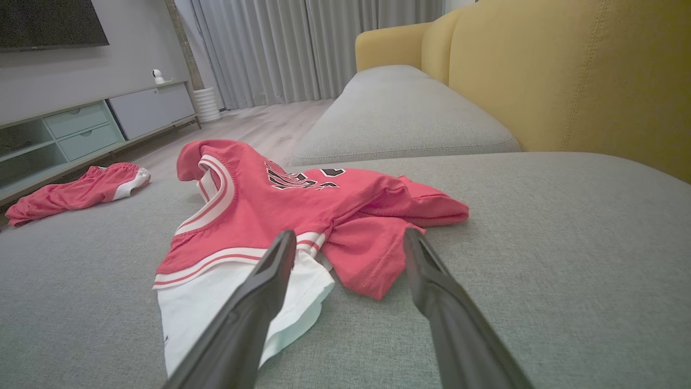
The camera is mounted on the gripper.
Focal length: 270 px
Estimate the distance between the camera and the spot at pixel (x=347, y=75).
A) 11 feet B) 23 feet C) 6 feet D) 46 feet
A
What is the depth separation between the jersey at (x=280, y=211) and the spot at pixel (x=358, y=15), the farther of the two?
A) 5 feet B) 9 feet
B
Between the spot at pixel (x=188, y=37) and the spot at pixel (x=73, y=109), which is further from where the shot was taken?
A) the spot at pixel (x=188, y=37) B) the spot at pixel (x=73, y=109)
A
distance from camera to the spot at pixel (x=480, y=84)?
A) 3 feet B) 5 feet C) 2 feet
A
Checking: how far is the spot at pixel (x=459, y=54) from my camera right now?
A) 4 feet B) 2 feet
A
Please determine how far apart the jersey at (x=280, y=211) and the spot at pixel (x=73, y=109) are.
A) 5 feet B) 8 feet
B
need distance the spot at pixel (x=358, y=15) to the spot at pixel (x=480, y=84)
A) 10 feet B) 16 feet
A
